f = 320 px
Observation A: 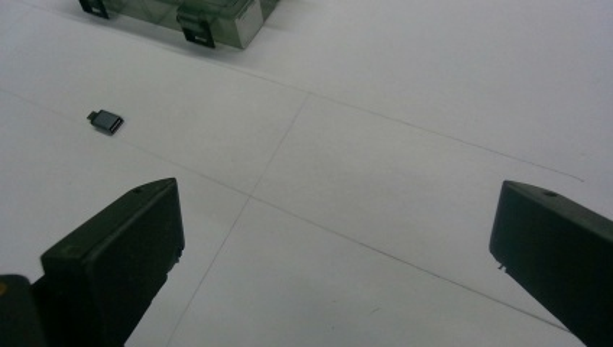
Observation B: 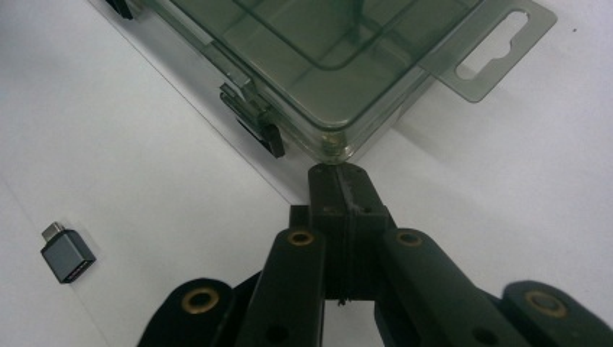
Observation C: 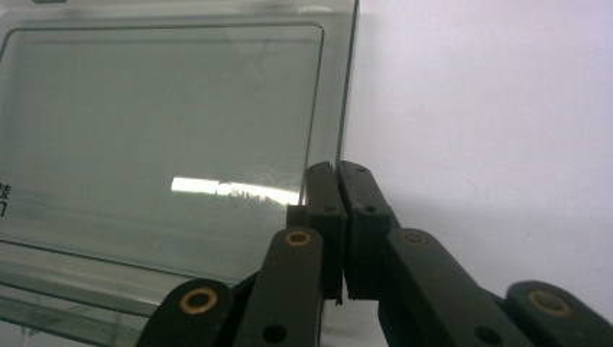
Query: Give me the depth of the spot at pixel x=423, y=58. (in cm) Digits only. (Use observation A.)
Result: 25.0
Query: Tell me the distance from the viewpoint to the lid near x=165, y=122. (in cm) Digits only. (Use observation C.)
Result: 15.0
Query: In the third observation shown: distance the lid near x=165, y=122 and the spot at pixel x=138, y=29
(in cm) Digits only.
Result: 5.6
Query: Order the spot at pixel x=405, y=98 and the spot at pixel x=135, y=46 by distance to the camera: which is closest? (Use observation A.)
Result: spot at pixel x=405, y=98
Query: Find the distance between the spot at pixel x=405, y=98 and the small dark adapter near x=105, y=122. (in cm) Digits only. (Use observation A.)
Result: 22.4
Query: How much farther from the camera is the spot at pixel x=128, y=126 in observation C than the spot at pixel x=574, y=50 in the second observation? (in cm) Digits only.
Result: 2.5
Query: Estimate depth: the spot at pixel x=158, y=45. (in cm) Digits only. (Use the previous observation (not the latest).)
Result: 16.5
